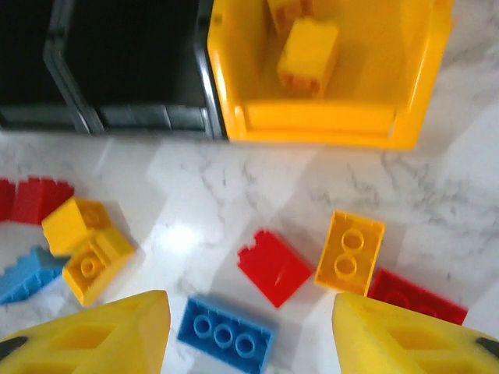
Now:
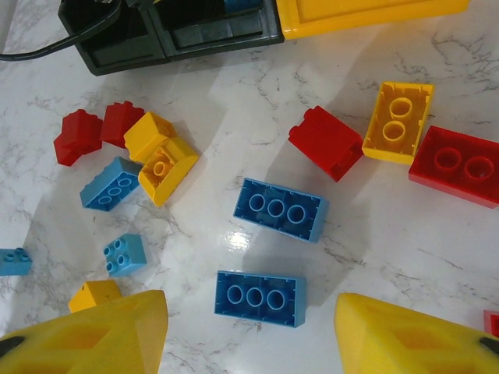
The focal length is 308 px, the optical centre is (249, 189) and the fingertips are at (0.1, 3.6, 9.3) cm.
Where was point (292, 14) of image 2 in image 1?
[239, 121]
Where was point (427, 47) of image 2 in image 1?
[377, 167]
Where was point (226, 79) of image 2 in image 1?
[165, 159]
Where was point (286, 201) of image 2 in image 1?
[234, 328]
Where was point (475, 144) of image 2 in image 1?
[422, 295]
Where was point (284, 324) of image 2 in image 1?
out of view
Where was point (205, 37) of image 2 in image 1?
[138, 119]
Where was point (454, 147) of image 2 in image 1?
[404, 293]
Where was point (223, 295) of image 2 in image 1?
out of view
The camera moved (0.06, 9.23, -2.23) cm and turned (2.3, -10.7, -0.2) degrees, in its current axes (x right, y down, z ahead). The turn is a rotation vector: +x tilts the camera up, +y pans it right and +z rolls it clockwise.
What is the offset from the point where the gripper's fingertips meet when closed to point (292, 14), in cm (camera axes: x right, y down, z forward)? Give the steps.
Same point in image 1: (239, 121)
Lens distortion: small
With the camera's turn undone = (239, 121) rotated by (-2.3, 10.7, 0.2) degrees = (297, 133)
Parallax in y = 133 - 14 = 119 px
Pixels from centre = 133 - 189 = -56 px
Depth = (focal length * move down - pixels from centre * move ahead) / parallax = (308 * 9.23 - (-56) * (-2.23)) / 119 = (2842.84 - 124.88) / 119 = 2717.96 / 119 = 22.8 cm
Right of the camera ≈ 3.3 cm
Down from the camera ≈ -13.1 cm
Offset = (right, down, depth) - fingertips = (3.3, -13.1, 22.8) - (0.1, 3.6, 9.3) = (3.2, -16.7, 13.5) cm
Between the fingers? no
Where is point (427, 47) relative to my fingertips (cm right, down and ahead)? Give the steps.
Same point in image 1: (377, 167)
Lens distortion: small
With the camera's turn undone = (377, 167) rotated by (-2.3, 10.7, 0.2) degrees = (451, 178)
Parallax in y = 178 - 47 = 131 px
Pixels from centre = 178 - 189 = -11 px
Depth = (focal length * move down - pixels from centre * move ahead) / parallax = (308 * 9.23 - (-11) * (-2.23)) / 131 = (2842.84 - 24.53) / 131 = 2818.31 / 131 = 21.5 cm
Right of the camera ≈ 12.6 cm
Down from the camera ≈ -10.0 cm
Offset = (right, down, depth) - fingertips = (12.6, -10.0, 21.5) - (0.1, 3.6, 9.3) = (12.5, -13.6, 12.2) cm
Between the fingers? no
